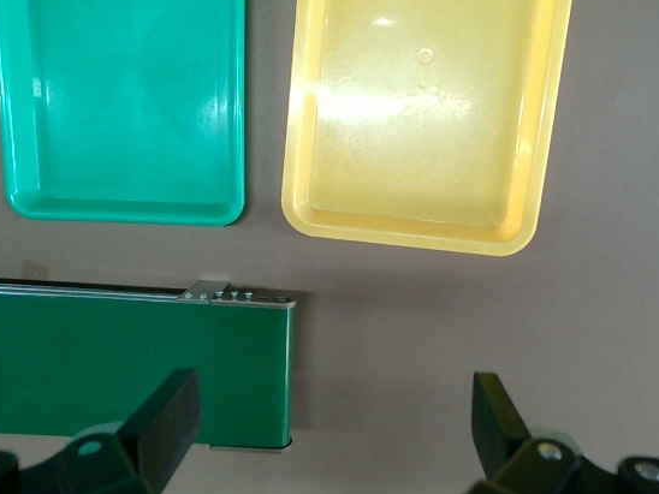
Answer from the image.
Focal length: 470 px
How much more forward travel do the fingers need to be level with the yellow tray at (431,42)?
34 cm
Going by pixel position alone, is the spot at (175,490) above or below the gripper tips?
below
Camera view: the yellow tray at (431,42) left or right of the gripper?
right
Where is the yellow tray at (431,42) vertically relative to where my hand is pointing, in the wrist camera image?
20 cm up
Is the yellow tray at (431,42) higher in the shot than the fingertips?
yes
